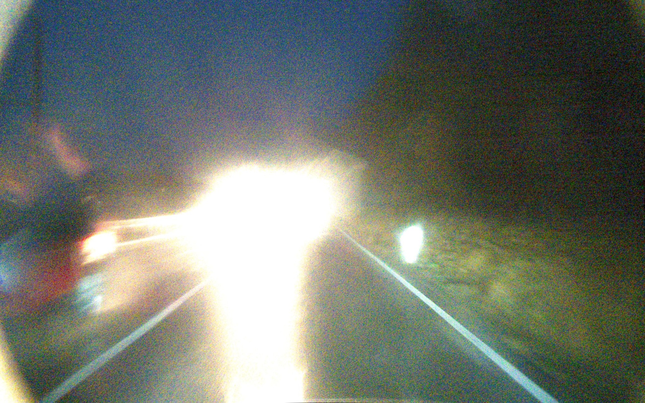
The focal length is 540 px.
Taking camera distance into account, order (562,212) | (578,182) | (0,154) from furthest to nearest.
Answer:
(0,154) → (578,182) → (562,212)

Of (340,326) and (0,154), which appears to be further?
(0,154)

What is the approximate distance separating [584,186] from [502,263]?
5.16 m

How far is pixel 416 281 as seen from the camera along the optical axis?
409 inches

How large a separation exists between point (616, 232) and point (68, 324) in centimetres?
897

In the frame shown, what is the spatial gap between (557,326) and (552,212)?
643cm

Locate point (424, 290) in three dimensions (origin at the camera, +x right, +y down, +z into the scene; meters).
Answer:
(1.64, 1.50, 9.23)

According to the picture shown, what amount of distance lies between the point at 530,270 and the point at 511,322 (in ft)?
11.5

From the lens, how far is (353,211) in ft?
180

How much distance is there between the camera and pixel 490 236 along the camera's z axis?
15052 mm

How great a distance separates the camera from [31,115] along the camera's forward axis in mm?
24041

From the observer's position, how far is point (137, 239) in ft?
68.9

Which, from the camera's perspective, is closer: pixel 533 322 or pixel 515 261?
pixel 533 322

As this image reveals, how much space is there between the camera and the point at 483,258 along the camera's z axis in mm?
12592

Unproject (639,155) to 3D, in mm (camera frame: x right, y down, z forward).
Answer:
(8442, -1099, 14670)

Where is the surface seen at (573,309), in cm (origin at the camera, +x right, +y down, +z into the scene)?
(372, 160, 818)

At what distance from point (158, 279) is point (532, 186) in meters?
14.1

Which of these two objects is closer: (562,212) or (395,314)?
(395,314)

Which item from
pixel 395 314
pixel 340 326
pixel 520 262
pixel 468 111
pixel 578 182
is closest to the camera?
pixel 340 326

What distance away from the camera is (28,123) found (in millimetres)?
23333

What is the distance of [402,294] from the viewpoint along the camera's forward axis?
8.85 meters

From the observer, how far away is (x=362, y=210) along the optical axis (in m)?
50.1

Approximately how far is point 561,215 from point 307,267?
5889 millimetres
